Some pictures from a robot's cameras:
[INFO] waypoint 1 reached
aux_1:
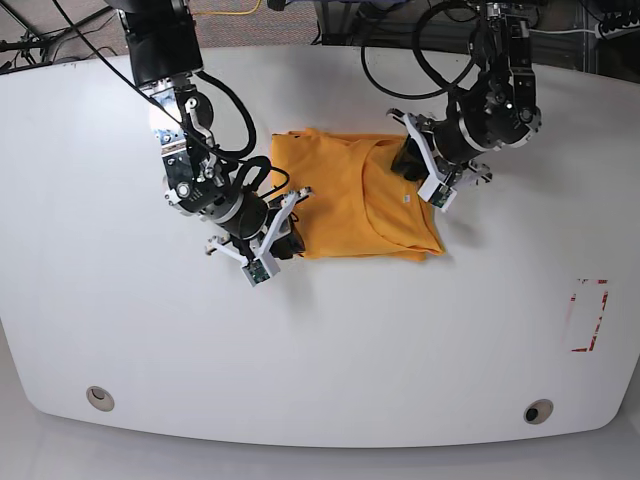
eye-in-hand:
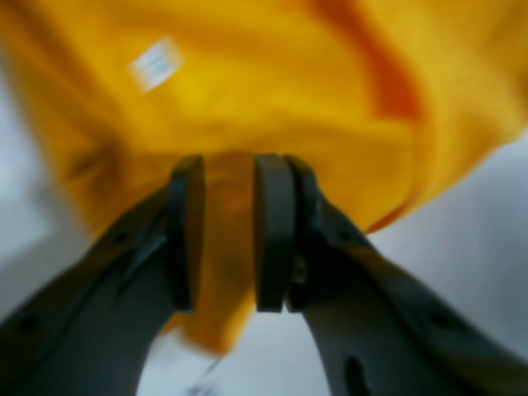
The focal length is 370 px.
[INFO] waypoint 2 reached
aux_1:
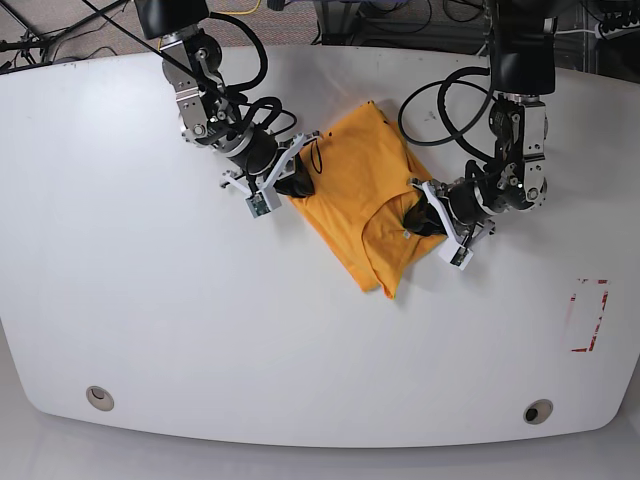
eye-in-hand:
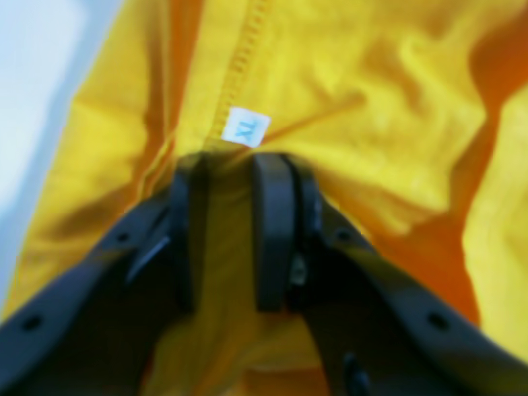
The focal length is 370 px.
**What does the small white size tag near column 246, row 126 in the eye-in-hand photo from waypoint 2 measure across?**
12 mm

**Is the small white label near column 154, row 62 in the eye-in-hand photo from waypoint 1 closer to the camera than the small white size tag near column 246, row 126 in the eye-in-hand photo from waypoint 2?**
no

